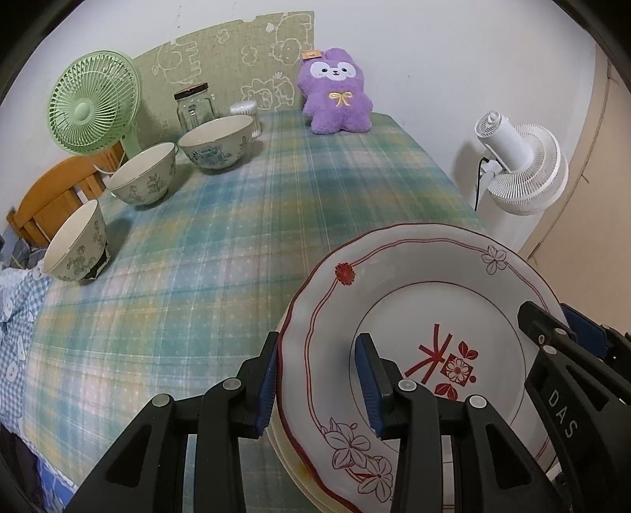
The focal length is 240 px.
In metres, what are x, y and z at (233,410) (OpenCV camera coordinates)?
(-0.028, 0.044, 0.067)

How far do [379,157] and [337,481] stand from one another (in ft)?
1.299

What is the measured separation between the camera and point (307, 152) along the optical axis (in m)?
0.358

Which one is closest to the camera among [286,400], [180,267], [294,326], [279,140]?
[286,400]

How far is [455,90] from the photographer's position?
0.424m

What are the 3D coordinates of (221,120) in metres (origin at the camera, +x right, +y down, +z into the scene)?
(-0.170, -0.272, 0.336)

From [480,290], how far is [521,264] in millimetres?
35

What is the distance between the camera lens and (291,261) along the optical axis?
8.91 inches

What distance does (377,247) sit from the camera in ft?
0.469

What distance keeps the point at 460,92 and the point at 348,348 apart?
2.339 ft

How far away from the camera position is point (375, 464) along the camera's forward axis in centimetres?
8.0

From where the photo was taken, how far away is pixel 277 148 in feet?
1.238

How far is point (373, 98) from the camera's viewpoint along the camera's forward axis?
0.467 meters

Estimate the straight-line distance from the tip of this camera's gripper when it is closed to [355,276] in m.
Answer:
0.040

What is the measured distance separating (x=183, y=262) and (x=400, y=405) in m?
0.245

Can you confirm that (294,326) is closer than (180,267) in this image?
Yes

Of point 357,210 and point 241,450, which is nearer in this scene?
point 241,450

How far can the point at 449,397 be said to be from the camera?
0.345 ft

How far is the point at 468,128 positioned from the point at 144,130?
3.000 feet

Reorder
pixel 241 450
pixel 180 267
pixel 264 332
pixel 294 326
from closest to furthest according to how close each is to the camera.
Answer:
1. pixel 294 326
2. pixel 241 450
3. pixel 264 332
4. pixel 180 267

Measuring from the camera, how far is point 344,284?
132 millimetres

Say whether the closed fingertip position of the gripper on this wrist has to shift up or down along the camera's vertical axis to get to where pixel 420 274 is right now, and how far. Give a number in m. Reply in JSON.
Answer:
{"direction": "up", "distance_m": 0.035}

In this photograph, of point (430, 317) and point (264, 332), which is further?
point (264, 332)

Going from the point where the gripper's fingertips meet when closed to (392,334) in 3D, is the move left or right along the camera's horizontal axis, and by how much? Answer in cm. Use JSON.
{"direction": "right", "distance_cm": 4.3}

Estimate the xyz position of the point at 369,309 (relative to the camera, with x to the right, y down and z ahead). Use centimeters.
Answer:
(3.0, 2.0, 13.8)

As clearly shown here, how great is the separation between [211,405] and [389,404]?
2.27 inches

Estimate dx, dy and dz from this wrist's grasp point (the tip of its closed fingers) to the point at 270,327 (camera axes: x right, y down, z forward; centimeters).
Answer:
(-3.8, 0.7, 5.8)
